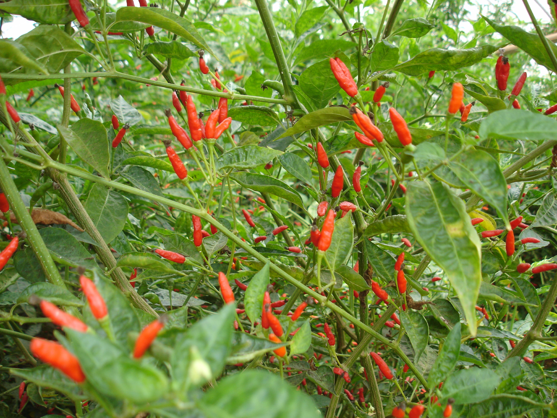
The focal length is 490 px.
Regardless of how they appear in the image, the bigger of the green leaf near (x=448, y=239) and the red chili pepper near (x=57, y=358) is the green leaf.
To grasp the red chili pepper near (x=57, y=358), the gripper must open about 0.9 cm.
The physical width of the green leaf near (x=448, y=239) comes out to 5.0 cm.
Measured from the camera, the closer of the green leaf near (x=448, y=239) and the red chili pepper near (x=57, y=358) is the red chili pepper.
